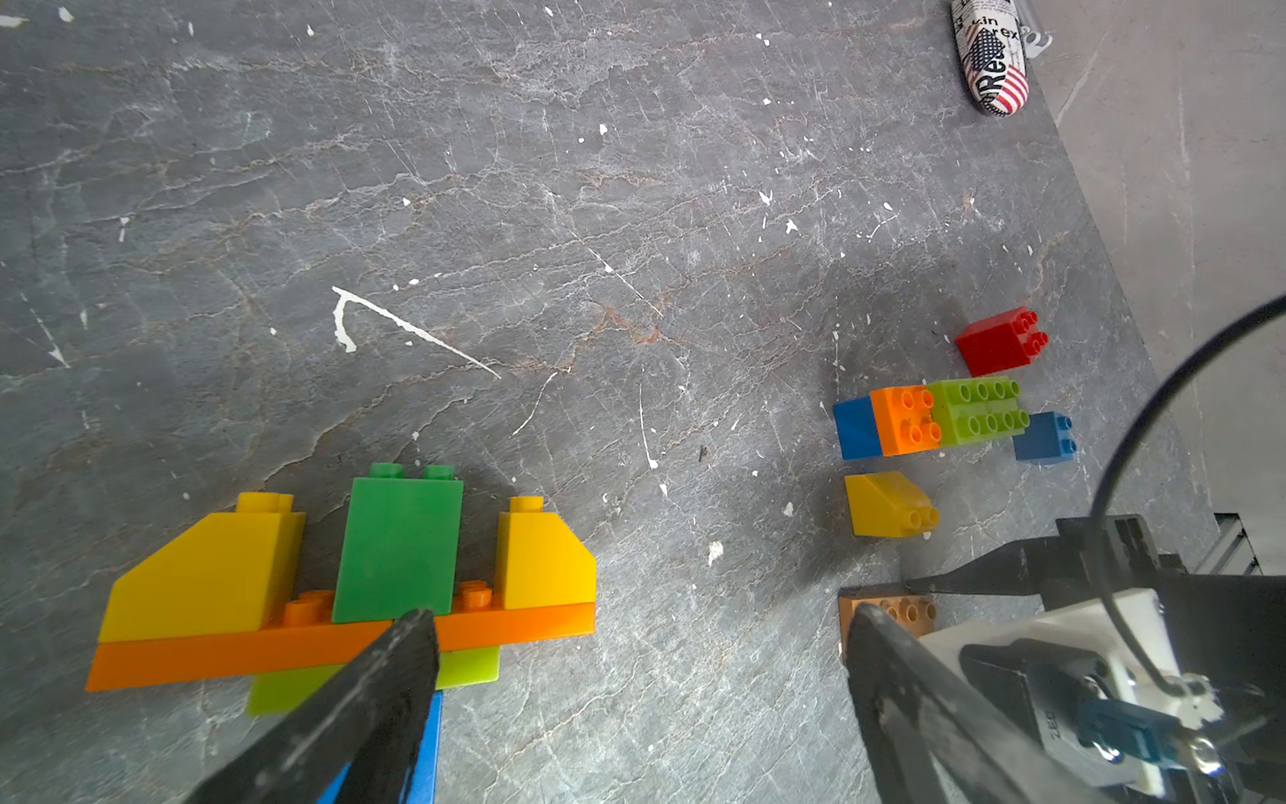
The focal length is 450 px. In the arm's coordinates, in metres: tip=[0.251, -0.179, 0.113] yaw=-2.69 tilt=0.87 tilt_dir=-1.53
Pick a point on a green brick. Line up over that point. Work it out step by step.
Green brick: at (404, 514)
Spot straight below the gripper: (557, 601)
Offset right in the image ~ -0.050 m
Offset up in the image ~ 0.025 m
Image right, in the arm's axes = (cos(yaw), sin(yaw)) = (cos(-2.69), sin(-2.69)) = (-0.900, -0.436)
Image up, in the arm's axes = (-sin(yaw), cos(yaw)) = (0.436, -0.900)
Move = offset right * image right + offset up * image up = -0.050 * (-0.900, -0.436) + 0.025 * (0.436, -0.900) = (0.056, -0.001) m
Goal = tip + move = (0.251, -0.179) + (0.056, -0.001) = (0.307, -0.180) m
Distance to move = sqrt(0.056**2 + (-0.001)**2) = 0.056 m
Lined up before the move (within 0.02 m)? 0.056 >= 0.02, so no
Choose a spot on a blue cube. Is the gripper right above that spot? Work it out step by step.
Blue cube: at (1047, 445)
Spot straight below the gripper: (557, 601)
Offset right in the image ~ 0.362 m
Offset up in the image ~ 0.077 m
Image right, in the arm's axes = (cos(yaw), sin(yaw)) = (cos(-2.69), sin(-2.69)) = (-0.900, -0.436)
Image up, in the arm's axes = (-sin(yaw), cos(yaw)) = (0.436, -0.900)
Move = offset right * image right + offset up * image up = 0.362 * (-0.900, -0.436) + 0.077 * (0.436, -0.900) = (-0.292, -0.227) m
Goal = tip + move = (0.251, -0.179) + (-0.292, -0.227) = (-0.041, -0.406) m
Distance to move = sqrt((-0.292)**2 + (-0.227)**2) = 0.370 m
Lined up (within 0.02 m)? 0.370 >= 0.02, so no
